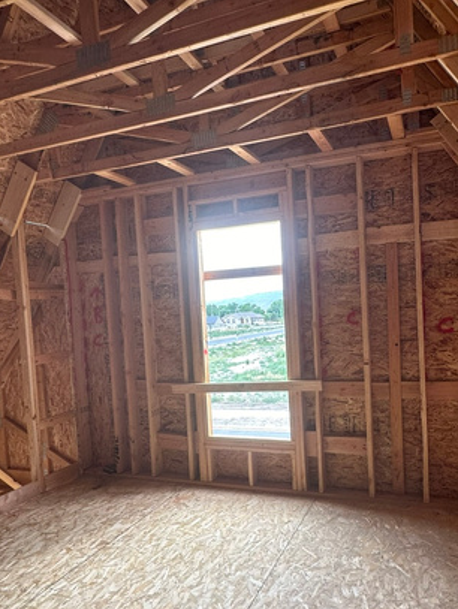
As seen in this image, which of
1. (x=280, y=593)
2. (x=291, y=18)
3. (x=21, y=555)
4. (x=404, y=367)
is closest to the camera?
(x=291, y=18)

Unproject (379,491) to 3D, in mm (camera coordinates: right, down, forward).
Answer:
(1428, 1776, 4431)

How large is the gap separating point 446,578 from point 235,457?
100 inches

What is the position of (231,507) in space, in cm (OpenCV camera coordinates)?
(3, 187, 437)

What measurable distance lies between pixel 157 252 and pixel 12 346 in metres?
1.83

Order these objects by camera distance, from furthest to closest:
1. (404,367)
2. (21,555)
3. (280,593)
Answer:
(404,367) → (21,555) → (280,593)

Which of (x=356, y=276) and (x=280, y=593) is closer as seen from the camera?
(x=280, y=593)

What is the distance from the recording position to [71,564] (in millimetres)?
3505

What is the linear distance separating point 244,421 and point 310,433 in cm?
76

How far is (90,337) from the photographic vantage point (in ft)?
19.2

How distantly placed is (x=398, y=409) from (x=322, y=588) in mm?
1908

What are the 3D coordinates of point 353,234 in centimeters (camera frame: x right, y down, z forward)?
(118, -64, 454)

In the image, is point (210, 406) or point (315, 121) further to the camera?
point (210, 406)

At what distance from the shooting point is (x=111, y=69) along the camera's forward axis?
102 inches

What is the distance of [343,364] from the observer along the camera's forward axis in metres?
4.60

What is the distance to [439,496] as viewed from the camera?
420cm

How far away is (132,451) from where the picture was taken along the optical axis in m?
5.55

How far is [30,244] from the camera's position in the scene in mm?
5461

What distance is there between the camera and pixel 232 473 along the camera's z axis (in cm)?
514

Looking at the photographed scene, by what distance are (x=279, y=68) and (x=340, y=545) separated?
370 cm

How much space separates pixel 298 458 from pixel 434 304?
1.95 meters

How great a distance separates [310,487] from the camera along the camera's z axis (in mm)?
4698

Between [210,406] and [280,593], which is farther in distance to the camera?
[210,406]
